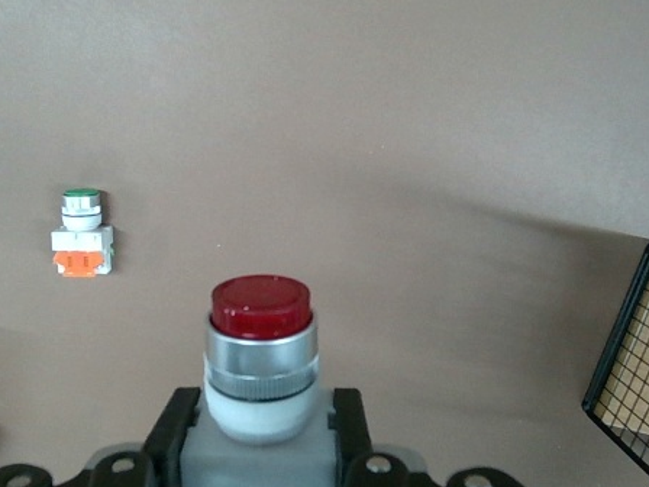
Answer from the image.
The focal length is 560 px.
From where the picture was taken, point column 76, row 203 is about 15.7 inches away.
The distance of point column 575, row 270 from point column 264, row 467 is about 16.0 inches.
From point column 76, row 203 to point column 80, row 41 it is 4.6 inches.
